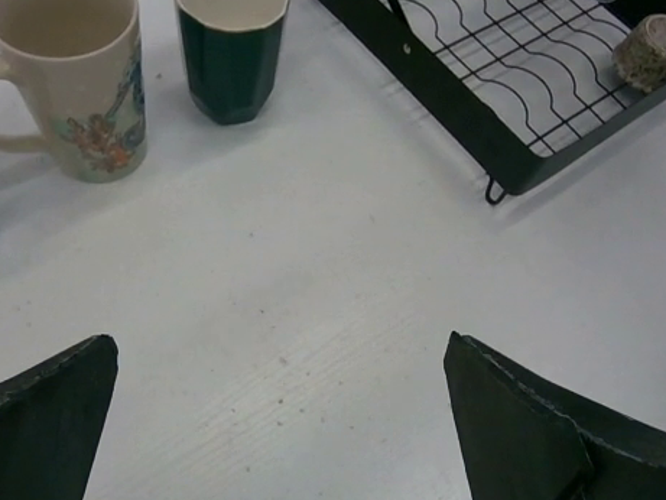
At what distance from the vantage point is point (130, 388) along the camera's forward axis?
1.220 feet

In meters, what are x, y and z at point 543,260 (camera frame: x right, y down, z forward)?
(0.177, 0.010, 0.481)

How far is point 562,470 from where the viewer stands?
8.7cm

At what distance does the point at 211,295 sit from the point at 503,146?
0.840 ft

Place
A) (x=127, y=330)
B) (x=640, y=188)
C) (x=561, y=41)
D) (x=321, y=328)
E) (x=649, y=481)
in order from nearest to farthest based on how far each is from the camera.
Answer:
(x=649, y=481), (x=127, y=330), (x=321, y=328), (x=640, y=188), (x=561, y=41)

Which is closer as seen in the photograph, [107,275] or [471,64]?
[107,275]

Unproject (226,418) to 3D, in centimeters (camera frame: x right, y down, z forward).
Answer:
(-7.3, 11.4, 37.4)

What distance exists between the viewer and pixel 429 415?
0.40 m

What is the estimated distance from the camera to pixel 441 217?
48.4 cm

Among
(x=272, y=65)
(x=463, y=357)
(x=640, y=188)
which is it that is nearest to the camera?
(x=463, y=357)

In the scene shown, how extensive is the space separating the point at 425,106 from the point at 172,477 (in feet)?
1.20

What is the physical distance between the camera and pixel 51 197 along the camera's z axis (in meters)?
0.43

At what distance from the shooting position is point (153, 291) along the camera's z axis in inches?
16.07

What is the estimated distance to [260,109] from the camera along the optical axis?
493 mm

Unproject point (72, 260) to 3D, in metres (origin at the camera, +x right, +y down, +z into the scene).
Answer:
(-0.193, 0.008, 0.409)

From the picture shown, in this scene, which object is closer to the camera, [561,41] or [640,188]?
[640,188]

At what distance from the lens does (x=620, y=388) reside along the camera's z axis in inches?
17.17

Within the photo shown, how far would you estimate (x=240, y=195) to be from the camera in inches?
18.13

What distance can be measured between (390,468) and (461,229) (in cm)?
20.8

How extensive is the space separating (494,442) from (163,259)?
0.35 m

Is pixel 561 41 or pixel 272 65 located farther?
pixel 561 41

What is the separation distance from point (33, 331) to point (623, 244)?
1.586 ft

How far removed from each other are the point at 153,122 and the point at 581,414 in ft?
1.50
